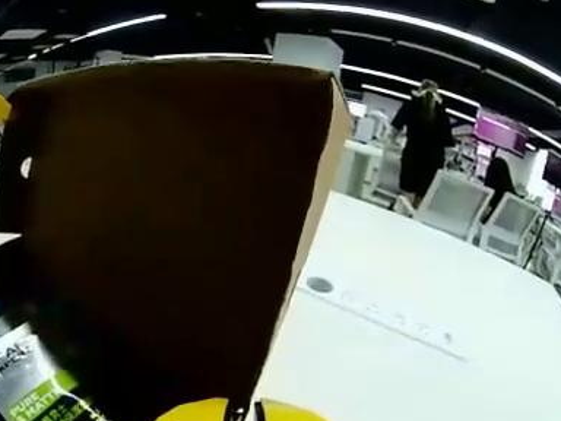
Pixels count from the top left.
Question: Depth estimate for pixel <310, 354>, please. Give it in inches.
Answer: ~12.1 in

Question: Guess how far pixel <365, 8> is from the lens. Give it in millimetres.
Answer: ~3278 mm

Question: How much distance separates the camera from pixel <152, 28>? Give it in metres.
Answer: ~4.991 m

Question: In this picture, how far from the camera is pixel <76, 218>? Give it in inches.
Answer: ~8.1 in

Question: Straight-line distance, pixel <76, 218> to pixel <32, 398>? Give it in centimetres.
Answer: ~14.1 cm

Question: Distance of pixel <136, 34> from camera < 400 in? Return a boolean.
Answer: True

